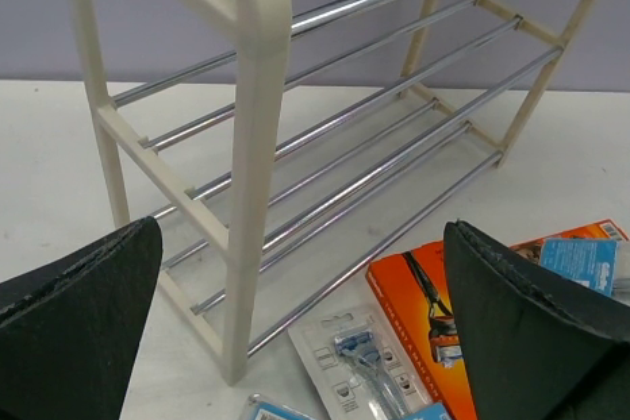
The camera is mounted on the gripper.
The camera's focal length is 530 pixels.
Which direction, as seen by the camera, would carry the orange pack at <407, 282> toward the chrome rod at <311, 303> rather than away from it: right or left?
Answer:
left
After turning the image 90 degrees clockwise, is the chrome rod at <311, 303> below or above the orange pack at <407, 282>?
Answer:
above
